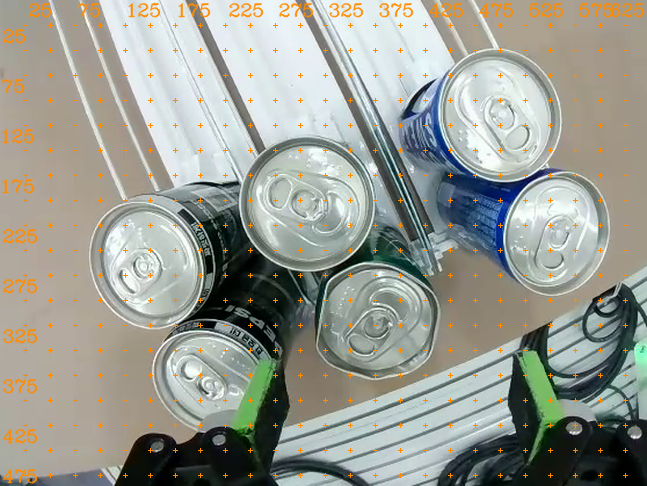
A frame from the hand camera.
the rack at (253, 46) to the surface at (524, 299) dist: 28 cm
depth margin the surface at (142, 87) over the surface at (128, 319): 12 cm
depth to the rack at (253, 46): 27 cm
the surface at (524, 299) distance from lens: 30 cm
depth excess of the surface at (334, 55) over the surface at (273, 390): 14 cm
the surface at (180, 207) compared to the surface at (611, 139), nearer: the surface at (180, 207)
